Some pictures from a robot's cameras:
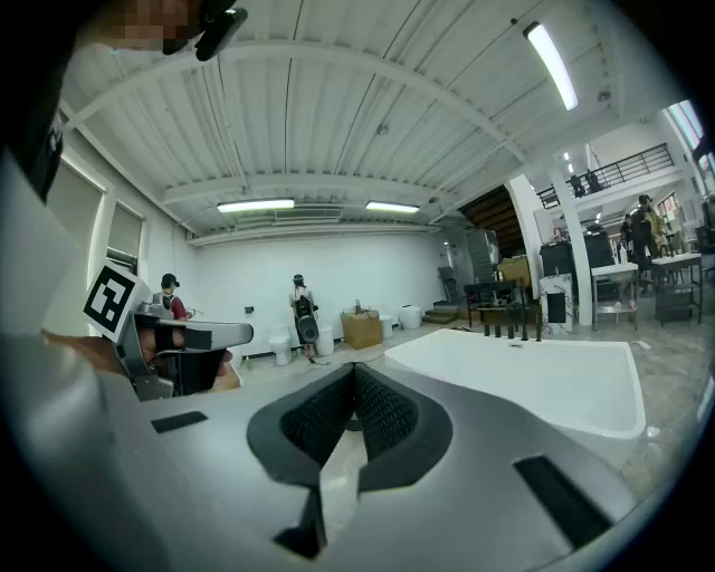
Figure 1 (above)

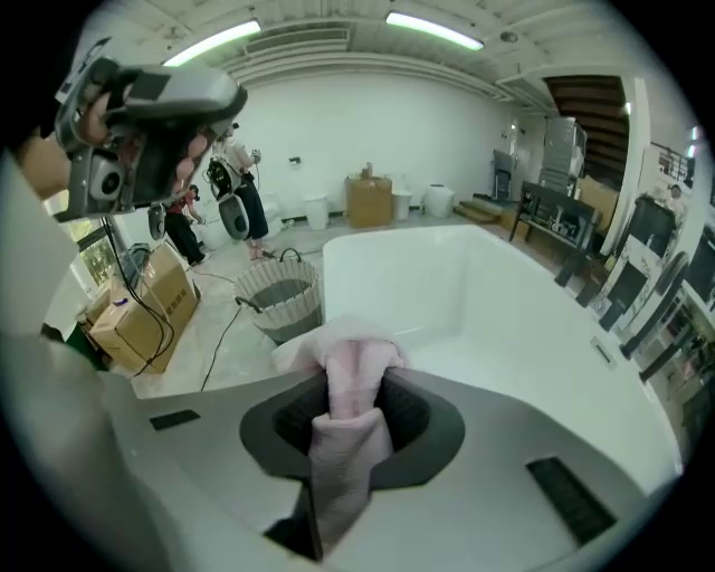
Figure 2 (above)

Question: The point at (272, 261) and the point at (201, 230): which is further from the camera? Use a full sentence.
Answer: Depth comparison of the point at (272, 261) and the point at (201, 230): the farther is the point at (201, 230).

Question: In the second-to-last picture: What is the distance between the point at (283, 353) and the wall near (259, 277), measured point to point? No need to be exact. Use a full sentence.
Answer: The 3D distance between the point at (283, 353) and the wall near (259, 277) comes to 1.7 m.

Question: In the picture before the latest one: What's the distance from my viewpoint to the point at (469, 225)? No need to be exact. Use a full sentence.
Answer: From where the picture was taken, the point at (469, 225) is about 4.9 m away.

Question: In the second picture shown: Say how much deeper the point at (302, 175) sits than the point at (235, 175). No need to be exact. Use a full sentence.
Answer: From the viewpoint, the point at (302, 175) is farther than the point at (235, 175) by approximately 1.4 m.

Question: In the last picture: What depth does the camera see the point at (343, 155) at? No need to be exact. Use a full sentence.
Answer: The point at (343, 155) lies at roughly 2.4 m from the camera.

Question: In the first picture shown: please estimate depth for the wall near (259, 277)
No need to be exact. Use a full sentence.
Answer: The picture puts the wall near (259, 277) at a depth of 3.3 m.

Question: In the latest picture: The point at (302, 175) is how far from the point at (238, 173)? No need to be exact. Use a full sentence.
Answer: Measured point to point, the point at (238, 173) and the point at (302, 175) are 1.6 m apart.

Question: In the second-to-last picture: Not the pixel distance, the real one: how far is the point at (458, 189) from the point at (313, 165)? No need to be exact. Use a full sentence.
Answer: The distance from the point at (458, 189) to the point at (313, 165) is 3.1 m.

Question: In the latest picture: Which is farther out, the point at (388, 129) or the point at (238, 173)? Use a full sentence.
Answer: Between the point at (388, 129) and the point at (238, 173), the more distant from the lens is the point at (388, 129).

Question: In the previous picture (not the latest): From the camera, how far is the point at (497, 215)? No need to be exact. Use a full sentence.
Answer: The distance between the camera and the point at (497, 215) comes out to 3.3 m.

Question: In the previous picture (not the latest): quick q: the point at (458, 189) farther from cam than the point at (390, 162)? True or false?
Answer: true

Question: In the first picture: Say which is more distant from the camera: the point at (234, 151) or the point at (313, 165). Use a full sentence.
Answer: Of the pair the point at (234, 151) and the point at (313, 165), the one farther out is the point at (313, 165).

